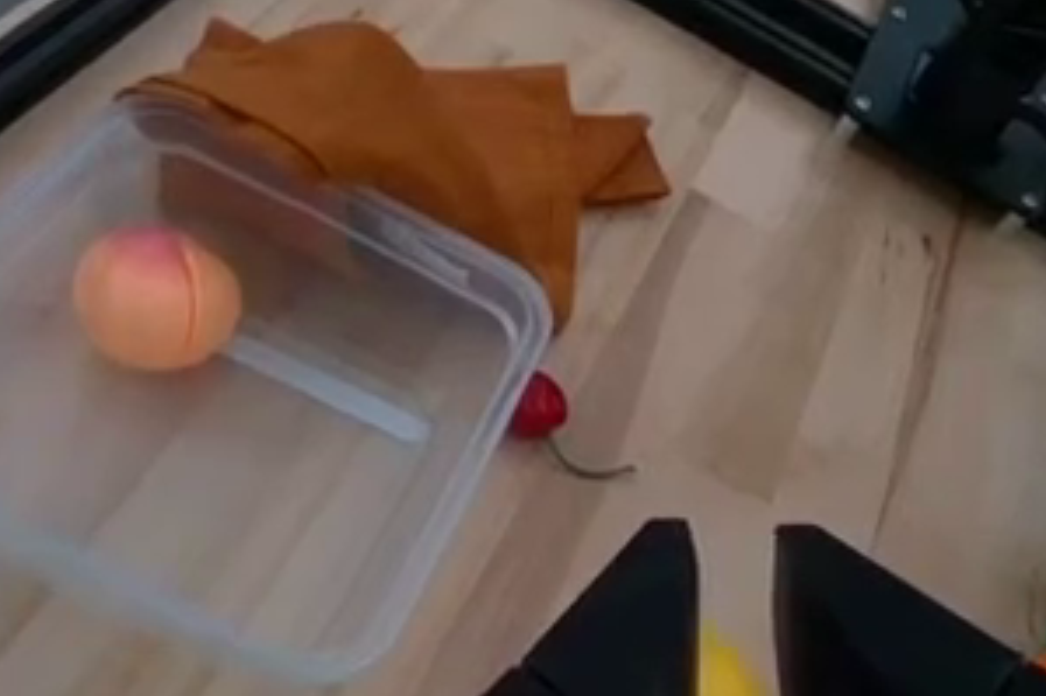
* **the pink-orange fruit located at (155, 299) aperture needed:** 5.4cm.
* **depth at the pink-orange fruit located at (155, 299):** 37.3cm.
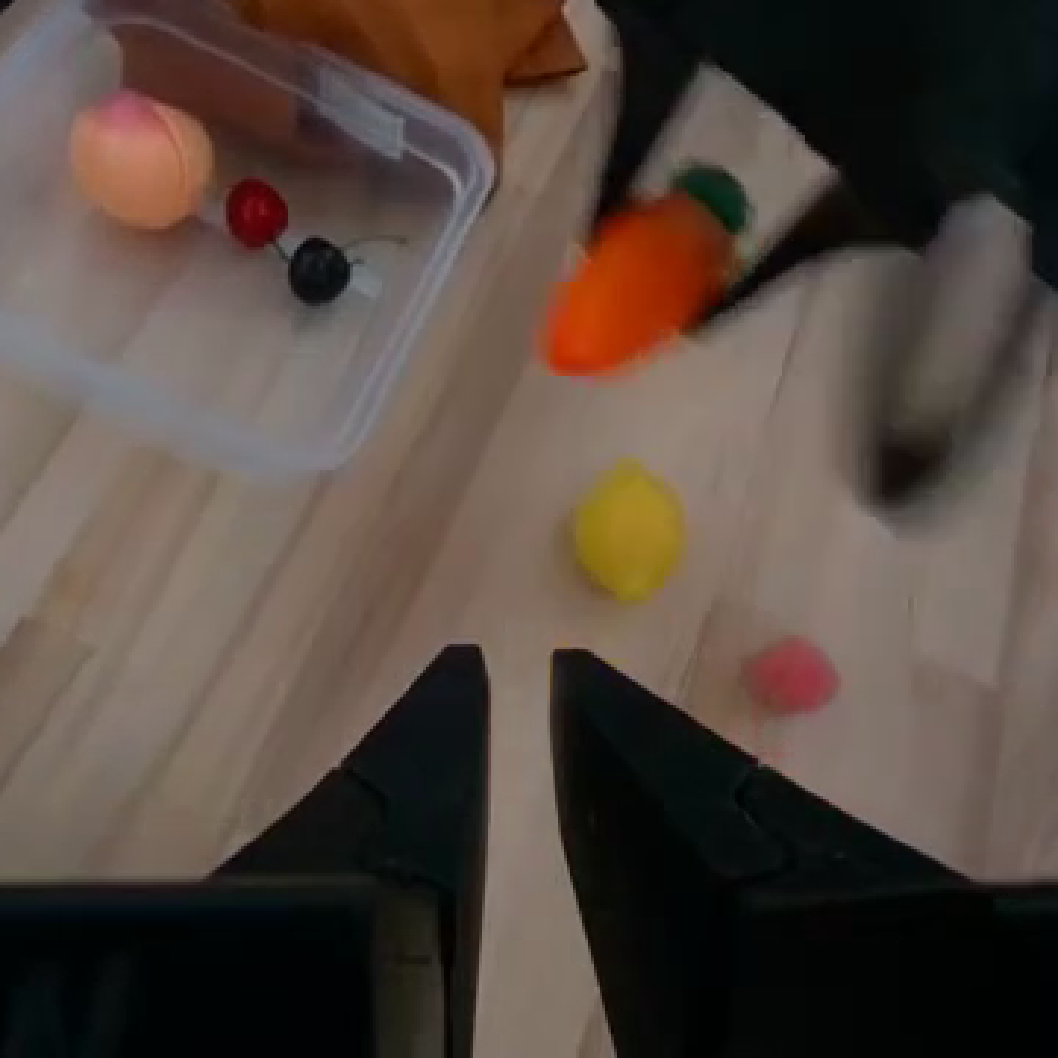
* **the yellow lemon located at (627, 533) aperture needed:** 4.4cm.
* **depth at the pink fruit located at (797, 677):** 37.2cm.
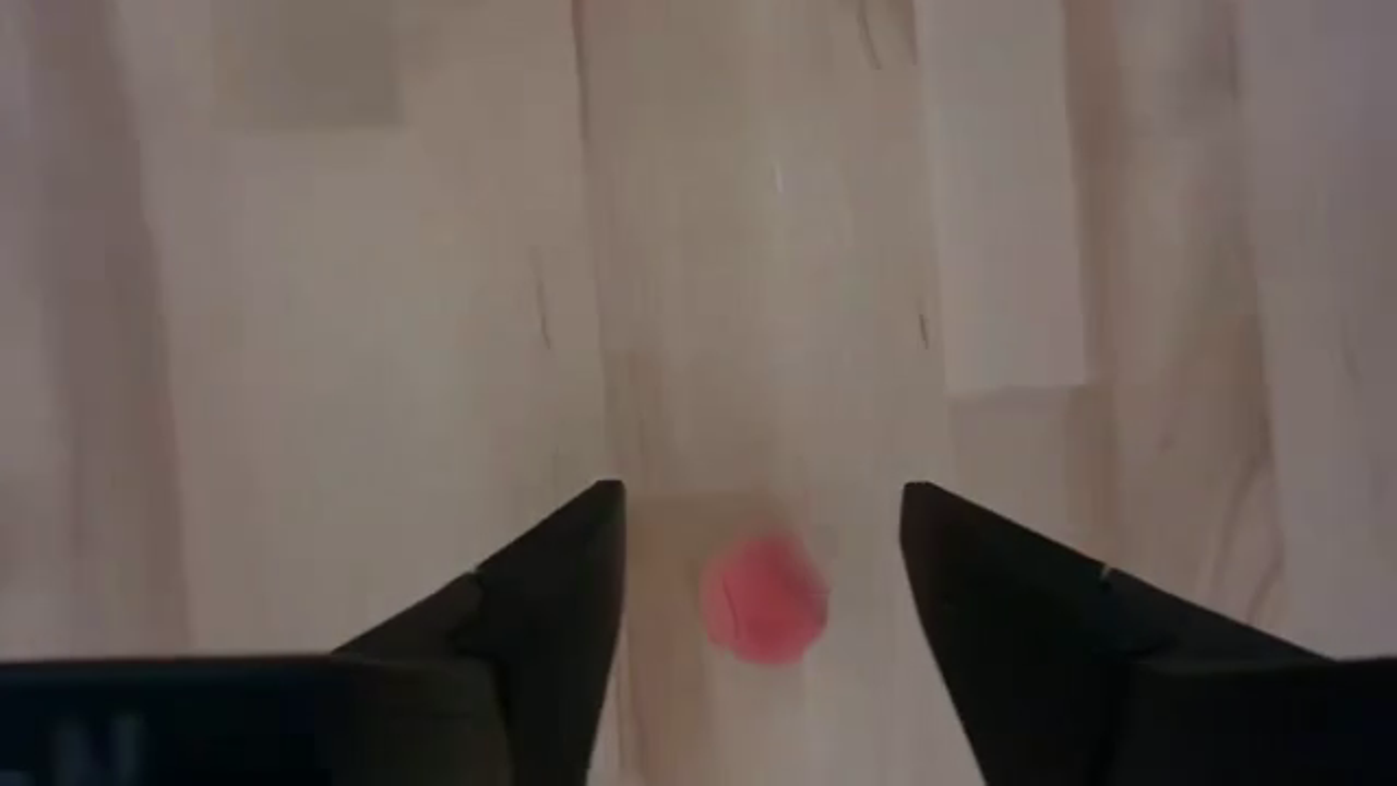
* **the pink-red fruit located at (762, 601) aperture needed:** 3.2cm.
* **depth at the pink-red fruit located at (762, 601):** 17.2cm.
